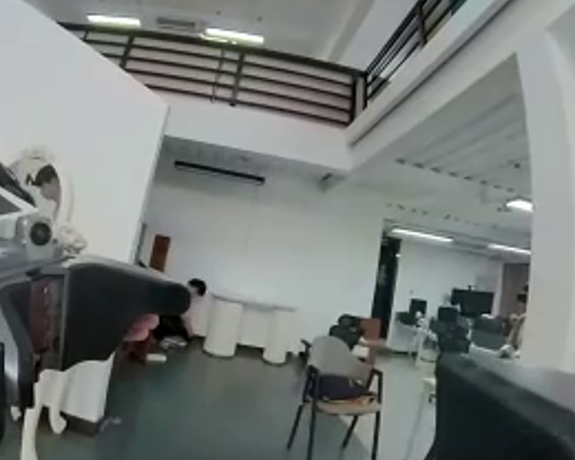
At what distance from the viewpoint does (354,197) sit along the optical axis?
484.3cm

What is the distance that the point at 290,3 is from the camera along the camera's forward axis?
513.8cm

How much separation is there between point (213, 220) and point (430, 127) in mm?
2832

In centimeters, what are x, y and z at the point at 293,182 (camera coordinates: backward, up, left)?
(-460.4, 64.4, -8.5)

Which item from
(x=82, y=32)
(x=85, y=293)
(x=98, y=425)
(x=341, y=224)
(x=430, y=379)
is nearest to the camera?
(x=85, y=293)

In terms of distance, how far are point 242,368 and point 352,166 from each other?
2.544 m

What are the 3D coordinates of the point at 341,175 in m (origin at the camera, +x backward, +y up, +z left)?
(-3.928, 0.618, -0.635)

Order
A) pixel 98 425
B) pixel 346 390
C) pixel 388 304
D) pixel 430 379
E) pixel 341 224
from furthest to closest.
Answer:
pixel 388 304
pixel 341 224
pixel 430 379
pixel 346 390
pixel 98 425

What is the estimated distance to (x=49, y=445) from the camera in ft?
4.375

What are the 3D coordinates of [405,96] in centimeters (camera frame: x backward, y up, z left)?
(-250.1, 100.5, -94.2)

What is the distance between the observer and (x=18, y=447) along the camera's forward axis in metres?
1.202

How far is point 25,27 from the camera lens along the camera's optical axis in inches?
60.62

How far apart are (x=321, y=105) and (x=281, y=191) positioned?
4.308 feet

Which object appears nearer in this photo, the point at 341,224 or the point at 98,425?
the point at 98,425

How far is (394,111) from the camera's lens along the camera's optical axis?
2723 millimetres

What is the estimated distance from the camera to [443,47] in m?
1.897

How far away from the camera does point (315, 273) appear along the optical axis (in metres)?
4.614

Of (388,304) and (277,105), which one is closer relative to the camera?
(277,105)

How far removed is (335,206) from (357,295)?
4.131 feet

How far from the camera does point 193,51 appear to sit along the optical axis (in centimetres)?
342.6

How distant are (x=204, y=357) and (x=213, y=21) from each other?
19.070 feet

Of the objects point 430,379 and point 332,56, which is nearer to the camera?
point 430,379

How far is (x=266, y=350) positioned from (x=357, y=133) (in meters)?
2.832
